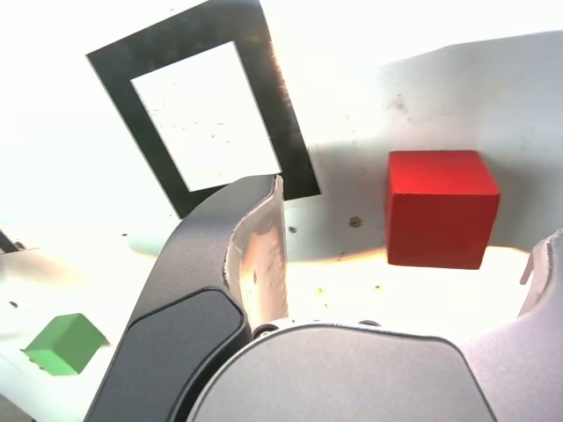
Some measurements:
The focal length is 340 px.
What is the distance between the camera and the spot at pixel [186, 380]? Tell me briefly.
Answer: Relative to the camera, the spot at pixel [186, 380] sits at a depth of 5.9 centimeters.
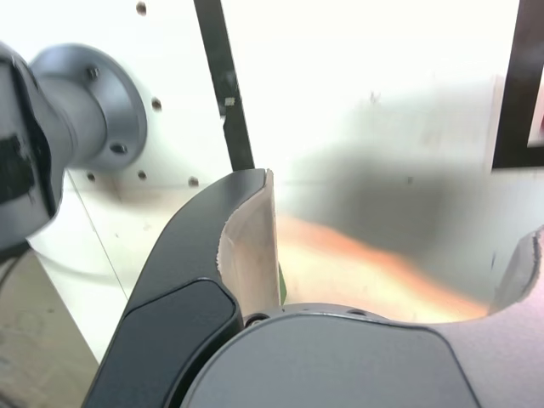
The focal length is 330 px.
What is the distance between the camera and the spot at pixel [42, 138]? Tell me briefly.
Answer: Relative to the camera, the spot at pixel [42, 138] sits at a depth of 20.7 centimeters.
